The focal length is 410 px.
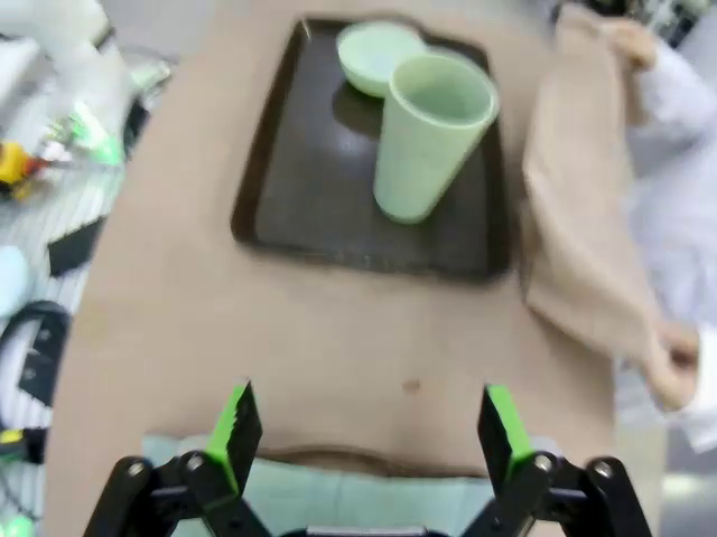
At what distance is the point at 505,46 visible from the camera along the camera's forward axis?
57.6 centimetres

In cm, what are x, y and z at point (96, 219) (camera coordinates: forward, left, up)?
(53.0, 41.3, 9.0)

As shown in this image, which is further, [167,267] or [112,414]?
[167,267]

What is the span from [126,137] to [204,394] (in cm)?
48.2

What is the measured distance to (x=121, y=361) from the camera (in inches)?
13.50

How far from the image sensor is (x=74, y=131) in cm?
53.5

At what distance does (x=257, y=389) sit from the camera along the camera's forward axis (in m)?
0.350

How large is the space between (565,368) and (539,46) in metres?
0.561

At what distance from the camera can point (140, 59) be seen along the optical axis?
2.234ft

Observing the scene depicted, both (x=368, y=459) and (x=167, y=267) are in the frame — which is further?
(x=167, y=267)

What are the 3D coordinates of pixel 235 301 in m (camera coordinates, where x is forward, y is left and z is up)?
(0.378, 0.124, -0.022)

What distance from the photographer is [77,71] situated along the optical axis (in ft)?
1.464

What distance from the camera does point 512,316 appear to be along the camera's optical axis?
1.317 feet

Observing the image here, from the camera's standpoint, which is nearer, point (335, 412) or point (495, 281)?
point (335, 412)

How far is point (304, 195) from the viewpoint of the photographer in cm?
42.2

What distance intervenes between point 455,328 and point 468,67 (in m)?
0.242

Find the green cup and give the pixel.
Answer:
(431, 134)

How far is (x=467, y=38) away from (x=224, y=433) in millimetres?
666
